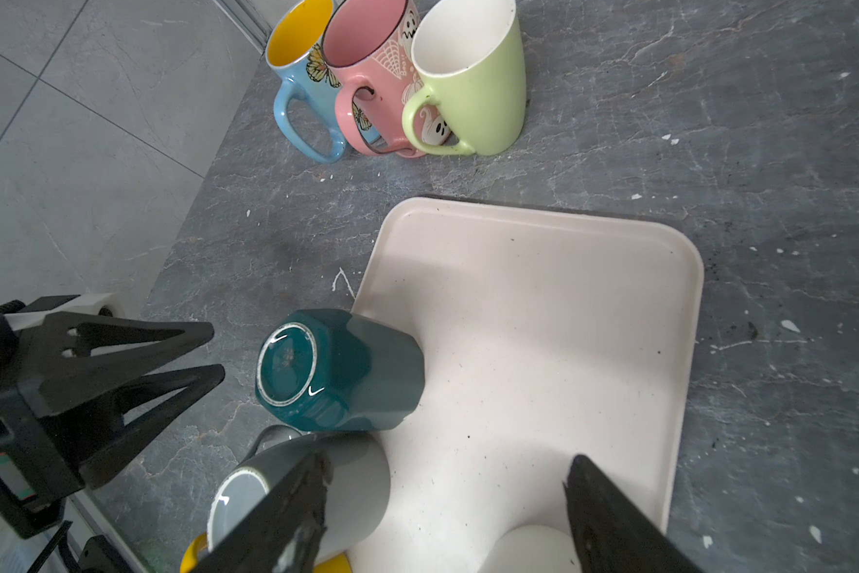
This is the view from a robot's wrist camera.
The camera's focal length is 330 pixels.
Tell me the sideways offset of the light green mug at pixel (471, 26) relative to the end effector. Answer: Looks like 2.6 cm to the right.
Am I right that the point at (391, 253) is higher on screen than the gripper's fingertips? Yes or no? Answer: Yes.
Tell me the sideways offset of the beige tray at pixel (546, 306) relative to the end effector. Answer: Looks like 8.3 cm to the right.
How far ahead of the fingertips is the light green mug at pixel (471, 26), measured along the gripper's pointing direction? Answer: Approx. 27.0 cm.
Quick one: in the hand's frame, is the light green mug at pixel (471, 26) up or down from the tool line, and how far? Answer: Go 14.2 cm up.
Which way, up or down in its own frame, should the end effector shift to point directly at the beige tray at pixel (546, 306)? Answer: It's down.
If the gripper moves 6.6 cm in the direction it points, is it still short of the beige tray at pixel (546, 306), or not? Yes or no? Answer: yes
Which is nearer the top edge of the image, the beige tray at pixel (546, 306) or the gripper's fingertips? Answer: The beige tray at pixel (546, 306) is nearer the top of the image than the gripper's fingertips.
